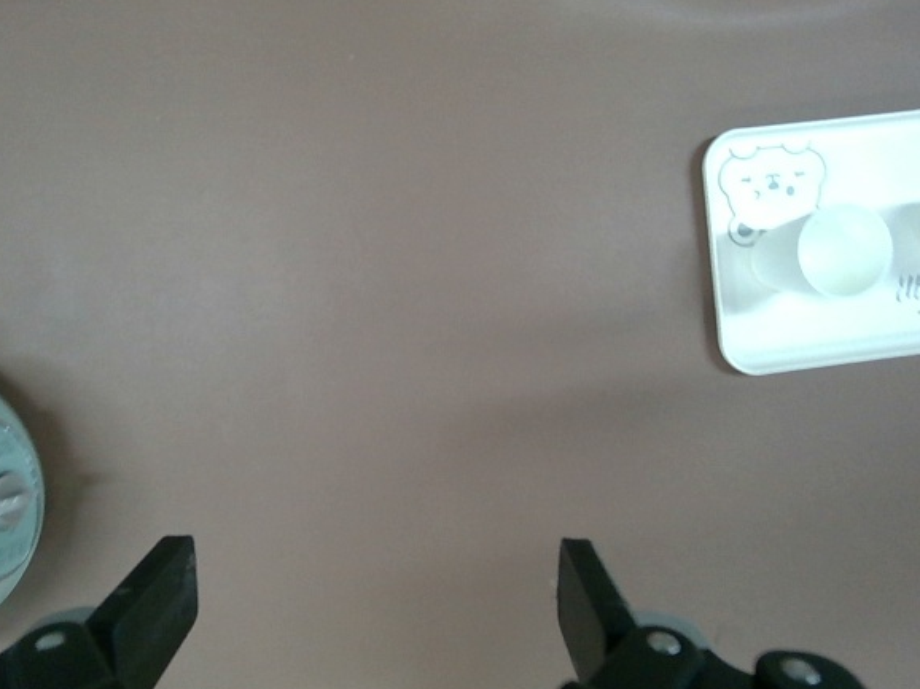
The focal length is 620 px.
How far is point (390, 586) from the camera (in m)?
0.56
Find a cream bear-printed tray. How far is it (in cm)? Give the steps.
Location: (769, 175)
Endpoints: (808, 123), (832, 365)
Size in the image = sqrt((832 - 808)**2 + (365 - 123)**2) = 243 px
Actual size ~ 22.4 cm
Distance = focal length * actual size / size in the image = 620 * 22.4 / 243 = 57.2 cm
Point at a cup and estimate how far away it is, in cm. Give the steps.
Location: (833, 252)
Endpoints: (821, 209), (821, 295)
Size in the image = 295 - 209 = 86 px
Actual size ~ 6.7 cm
Distance = focal length * actual size / size in the image = 620 * 6.7 / 86 = 48.3 cm
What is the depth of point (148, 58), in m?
0.53
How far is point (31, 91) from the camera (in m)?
0.52
